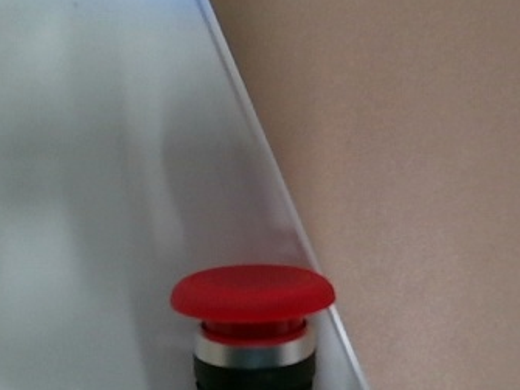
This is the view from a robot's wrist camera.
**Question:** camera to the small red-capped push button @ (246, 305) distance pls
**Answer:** 13 centimetres

